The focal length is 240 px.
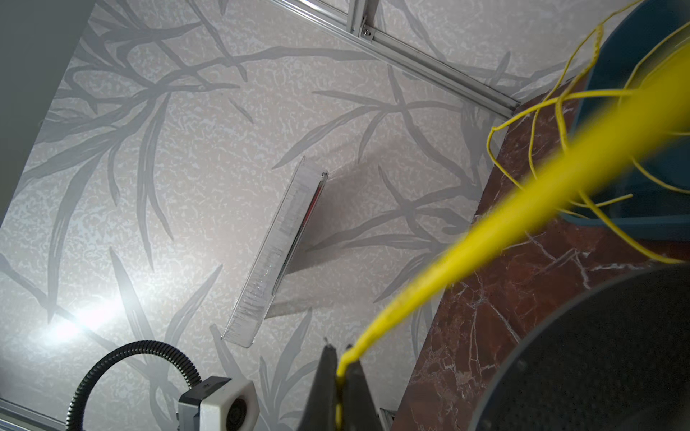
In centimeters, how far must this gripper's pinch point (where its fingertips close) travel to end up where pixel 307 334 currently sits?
52.6

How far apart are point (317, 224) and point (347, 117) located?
0.808 ft

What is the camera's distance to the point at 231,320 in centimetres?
44.4

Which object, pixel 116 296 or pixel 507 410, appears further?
pixel 116 296

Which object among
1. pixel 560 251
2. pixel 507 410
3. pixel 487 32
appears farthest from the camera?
pixel 487 32

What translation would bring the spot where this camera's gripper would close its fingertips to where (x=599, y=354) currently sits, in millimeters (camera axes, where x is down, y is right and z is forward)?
(4, 114, 9)

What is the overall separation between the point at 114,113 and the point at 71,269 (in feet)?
1.112

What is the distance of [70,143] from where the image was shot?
0.533m

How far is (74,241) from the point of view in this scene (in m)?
0.538

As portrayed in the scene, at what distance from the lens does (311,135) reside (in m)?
0.565

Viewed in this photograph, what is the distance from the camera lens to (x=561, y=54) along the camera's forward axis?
0.421m

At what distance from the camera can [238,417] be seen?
0.172 m

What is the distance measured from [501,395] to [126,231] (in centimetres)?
69.8

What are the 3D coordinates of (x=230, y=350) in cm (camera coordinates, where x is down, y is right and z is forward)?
(28.9, -24.4, 56.5)

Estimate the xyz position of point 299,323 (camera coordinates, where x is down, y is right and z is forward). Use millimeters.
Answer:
(234, -85, 571)

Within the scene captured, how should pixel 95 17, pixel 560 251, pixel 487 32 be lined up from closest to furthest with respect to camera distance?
pixel 560 251 < pixel 487 32 < pixel 95 17

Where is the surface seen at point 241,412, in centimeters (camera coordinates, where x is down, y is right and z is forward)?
(13.2, -6.8, 17.5)

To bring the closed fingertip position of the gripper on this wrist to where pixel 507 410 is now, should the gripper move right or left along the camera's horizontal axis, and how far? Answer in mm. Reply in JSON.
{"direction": "right", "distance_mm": 76}

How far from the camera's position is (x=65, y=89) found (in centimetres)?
53.2

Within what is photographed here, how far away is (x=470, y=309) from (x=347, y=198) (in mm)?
319

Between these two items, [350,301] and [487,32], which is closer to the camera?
[487,32]

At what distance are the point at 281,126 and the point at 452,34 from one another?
388 mm

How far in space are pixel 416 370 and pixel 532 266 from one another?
0.302m

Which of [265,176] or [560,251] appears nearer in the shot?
[560,251]

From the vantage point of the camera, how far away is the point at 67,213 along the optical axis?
0.536 meters

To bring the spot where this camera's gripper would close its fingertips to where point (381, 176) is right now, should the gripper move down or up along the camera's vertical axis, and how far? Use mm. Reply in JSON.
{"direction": "up", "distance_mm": 140}

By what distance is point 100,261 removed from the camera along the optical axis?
0.542 metres
